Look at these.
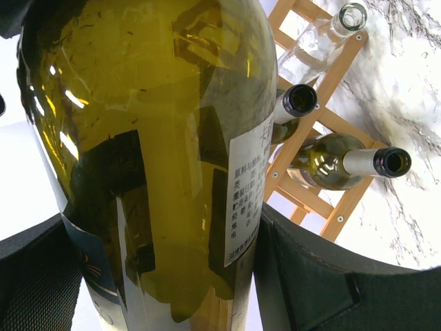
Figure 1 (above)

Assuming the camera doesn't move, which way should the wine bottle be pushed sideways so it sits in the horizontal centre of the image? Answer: left
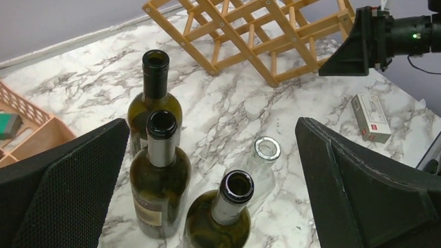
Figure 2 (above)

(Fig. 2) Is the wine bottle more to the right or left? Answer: left
